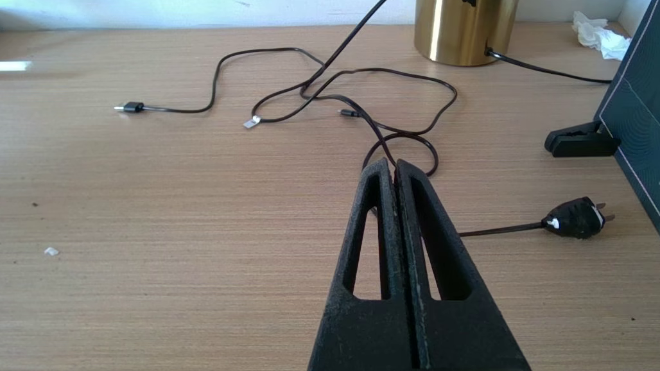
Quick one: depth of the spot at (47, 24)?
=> 0.634 m.
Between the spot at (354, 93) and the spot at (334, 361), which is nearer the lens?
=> The spot at (334, 361).
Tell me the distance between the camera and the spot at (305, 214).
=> 0.366 m.
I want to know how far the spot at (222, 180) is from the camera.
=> 0.403 m.
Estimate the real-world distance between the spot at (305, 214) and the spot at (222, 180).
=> 0.093 m.
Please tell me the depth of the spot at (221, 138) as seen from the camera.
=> 0.445 m.
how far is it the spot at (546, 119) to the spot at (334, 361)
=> 0.446 m.
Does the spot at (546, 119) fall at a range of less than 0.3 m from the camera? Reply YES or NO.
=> NO.
